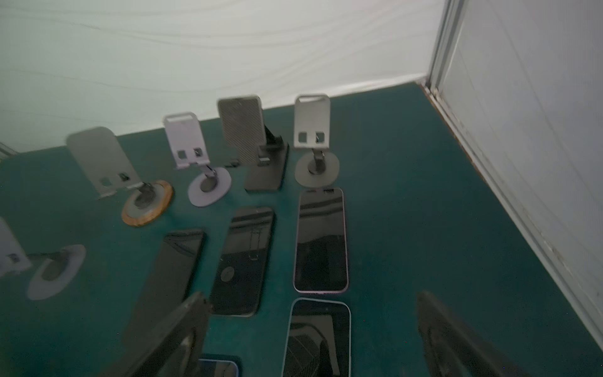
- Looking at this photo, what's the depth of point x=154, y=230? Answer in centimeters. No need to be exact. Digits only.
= 37
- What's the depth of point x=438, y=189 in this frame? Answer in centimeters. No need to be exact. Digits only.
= 34
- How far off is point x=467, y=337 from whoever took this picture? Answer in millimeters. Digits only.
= 68
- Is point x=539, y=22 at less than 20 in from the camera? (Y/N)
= Y
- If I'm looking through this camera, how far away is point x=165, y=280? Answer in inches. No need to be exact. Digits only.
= 12
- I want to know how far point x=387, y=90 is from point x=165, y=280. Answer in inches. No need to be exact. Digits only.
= 23
